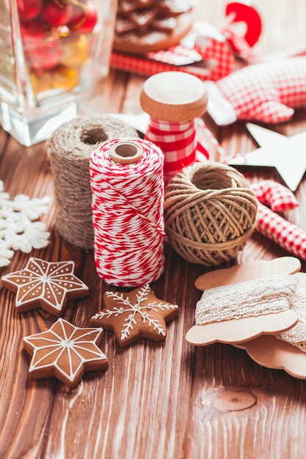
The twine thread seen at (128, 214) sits 65.1 cm from the camera.
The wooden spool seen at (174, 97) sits 70.0 cm from the camera.
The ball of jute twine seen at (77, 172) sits 68.4 cm from the camera.
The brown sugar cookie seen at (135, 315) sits 67.0 cm from the camera.
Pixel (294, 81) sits 85.7 cm from the camera.
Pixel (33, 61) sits 79.7 cm from the camera.
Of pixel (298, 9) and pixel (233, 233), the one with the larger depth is pixel (298, 9).
